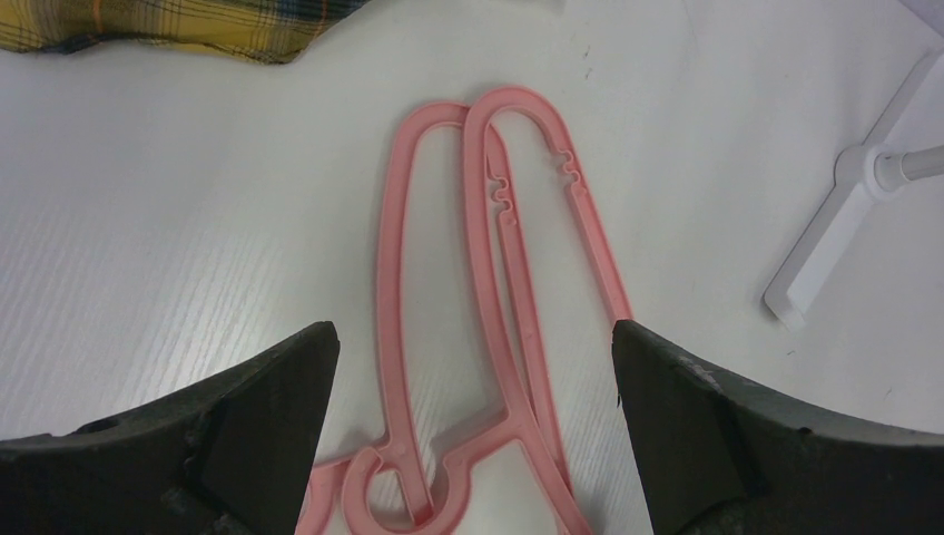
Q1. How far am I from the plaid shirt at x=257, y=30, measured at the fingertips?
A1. Approximately 221 millimeters.

